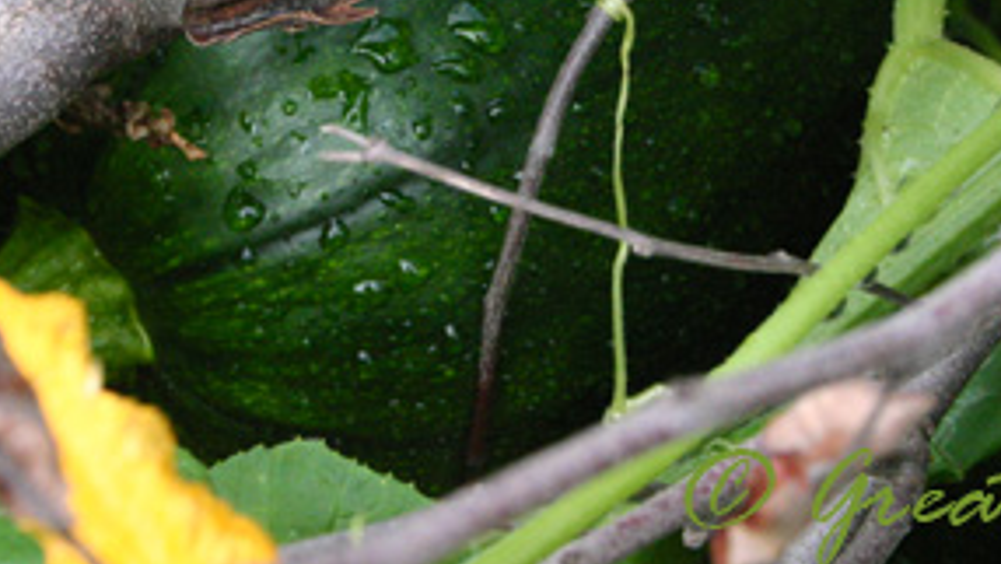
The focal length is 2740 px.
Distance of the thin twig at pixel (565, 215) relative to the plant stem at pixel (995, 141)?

approximately 12.9 cm

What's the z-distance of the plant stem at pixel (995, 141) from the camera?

approximately 69.0 cm

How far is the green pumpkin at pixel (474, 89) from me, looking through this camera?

approximately 80.6 cm

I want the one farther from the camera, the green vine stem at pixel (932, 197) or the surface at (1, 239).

the surface at (1, 239)

